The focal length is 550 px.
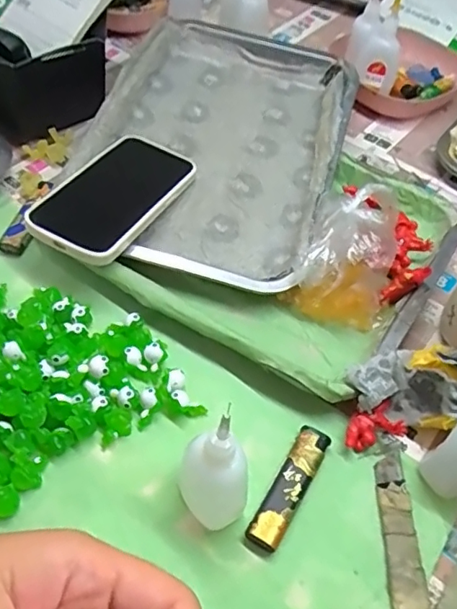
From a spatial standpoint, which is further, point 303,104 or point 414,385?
point 303,104

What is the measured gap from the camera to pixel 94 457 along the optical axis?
1.086 feet

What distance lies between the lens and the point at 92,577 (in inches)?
6.63

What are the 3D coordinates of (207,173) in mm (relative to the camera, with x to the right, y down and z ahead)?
(-19, -117, 492)

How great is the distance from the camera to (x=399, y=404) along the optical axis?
357mm

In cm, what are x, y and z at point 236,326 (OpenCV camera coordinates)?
(0.5, 1.6, 38.8)

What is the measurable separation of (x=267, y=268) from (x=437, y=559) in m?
0.232

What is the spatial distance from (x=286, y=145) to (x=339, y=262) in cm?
18.5

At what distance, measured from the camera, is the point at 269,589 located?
0.293 m

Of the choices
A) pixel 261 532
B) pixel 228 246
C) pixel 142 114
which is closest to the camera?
pixel 261 532

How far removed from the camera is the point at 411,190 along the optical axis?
0.497 metres

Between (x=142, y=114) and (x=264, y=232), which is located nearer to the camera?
(x=264, y=232)

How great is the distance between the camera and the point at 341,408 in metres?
0.371

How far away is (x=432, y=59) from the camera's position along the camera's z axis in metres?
0.682

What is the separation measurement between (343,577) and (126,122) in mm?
423

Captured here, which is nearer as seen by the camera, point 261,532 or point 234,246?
point 261,532

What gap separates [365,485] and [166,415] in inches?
5.20

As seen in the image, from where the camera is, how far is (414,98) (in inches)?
24.02

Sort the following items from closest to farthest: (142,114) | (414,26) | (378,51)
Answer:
(142,114)
(378,51)
(414,26)

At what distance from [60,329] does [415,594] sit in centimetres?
27.3

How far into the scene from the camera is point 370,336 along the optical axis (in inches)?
15.90

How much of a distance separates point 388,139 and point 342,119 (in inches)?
3.62

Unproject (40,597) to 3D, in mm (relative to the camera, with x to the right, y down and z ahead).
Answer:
(-58, 90, 165)
